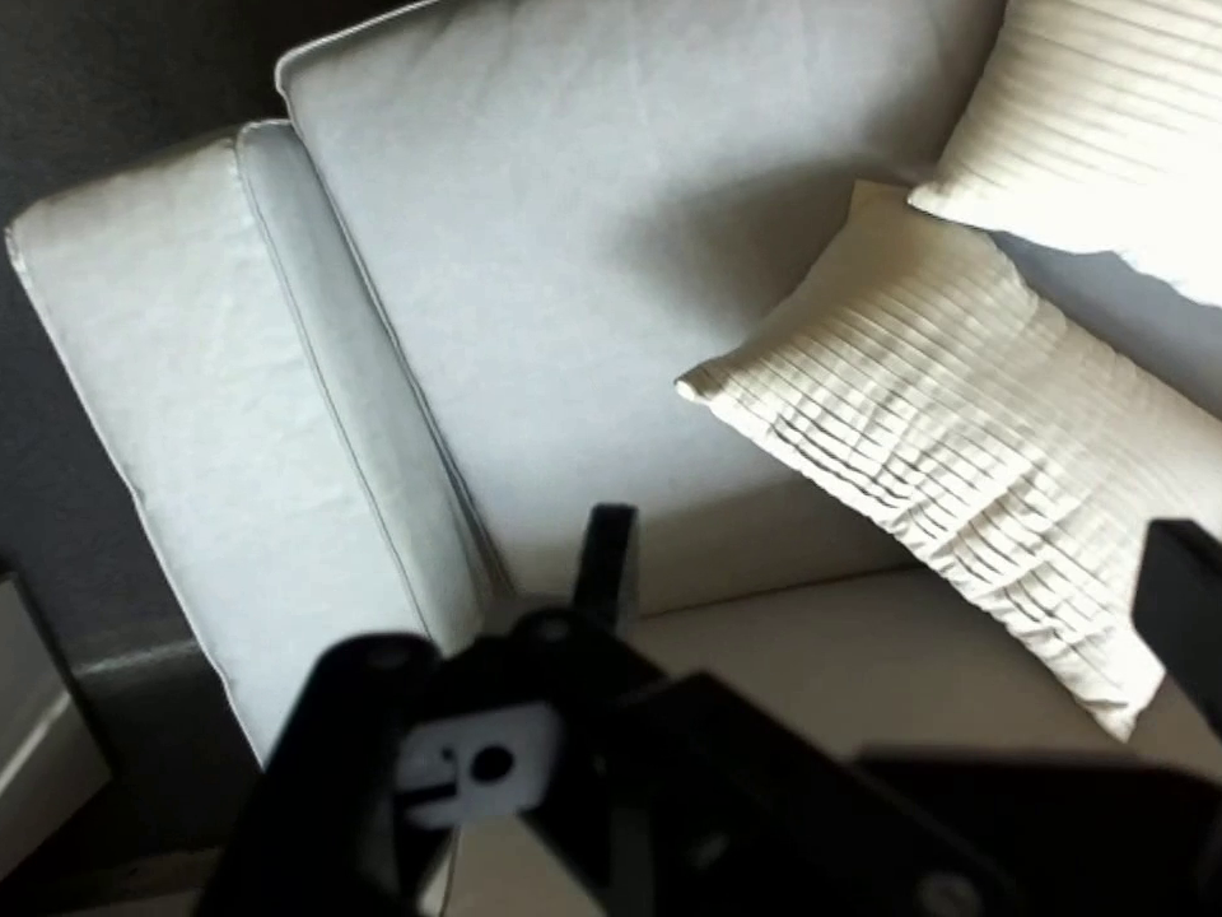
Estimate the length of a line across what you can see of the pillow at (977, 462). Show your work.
Physical size ≈ 21.5 cm
Edges: (910, 548), (1082, 330)
Size in pixels = √((1082 - 910)² + (548 - 330)²) = 278 px
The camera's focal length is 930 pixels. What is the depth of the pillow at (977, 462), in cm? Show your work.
Depth = focal length · physical size / size in pixels = 930 · 21.5 / 278 = 71.9 cm
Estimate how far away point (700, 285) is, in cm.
82.0
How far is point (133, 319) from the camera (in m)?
0.785
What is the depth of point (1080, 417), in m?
0.678
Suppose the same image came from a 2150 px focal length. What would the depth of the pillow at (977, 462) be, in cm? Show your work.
Depth = focal length · physical size / size in pixels = 2150 · 21.5 / 278 = 166.3 cm
